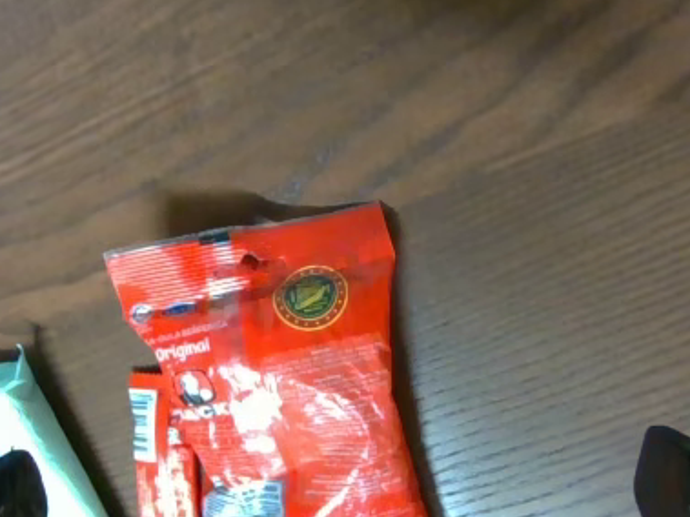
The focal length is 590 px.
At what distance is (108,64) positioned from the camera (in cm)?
26.8

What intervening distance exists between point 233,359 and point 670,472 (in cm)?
16.5

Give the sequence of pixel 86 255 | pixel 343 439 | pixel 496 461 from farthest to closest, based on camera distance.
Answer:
pixel 86 255 → pixel 496 461 → pixel 343 439

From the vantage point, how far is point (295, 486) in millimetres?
231

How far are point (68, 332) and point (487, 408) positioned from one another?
0.653 feet

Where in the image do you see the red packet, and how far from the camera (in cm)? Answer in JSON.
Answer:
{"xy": [284, 406], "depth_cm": 22.5}

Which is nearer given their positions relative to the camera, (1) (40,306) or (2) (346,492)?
(2) (346,492)

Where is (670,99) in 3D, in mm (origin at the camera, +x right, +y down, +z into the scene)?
(121, -59, 224)

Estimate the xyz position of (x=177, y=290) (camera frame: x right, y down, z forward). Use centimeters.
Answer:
(-6.7, 1.3, 23.5)

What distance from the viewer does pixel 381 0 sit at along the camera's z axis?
0.795 ft

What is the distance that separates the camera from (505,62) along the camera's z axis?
0.23m

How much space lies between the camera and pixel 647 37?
0.736ft

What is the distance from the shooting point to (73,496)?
0.27 m

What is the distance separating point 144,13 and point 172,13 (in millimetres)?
13

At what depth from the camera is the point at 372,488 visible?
0.740ft

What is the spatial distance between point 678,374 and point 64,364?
0.27m

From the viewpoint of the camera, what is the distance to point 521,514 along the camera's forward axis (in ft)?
0.80

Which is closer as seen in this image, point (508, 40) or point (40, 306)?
point (508, 40)
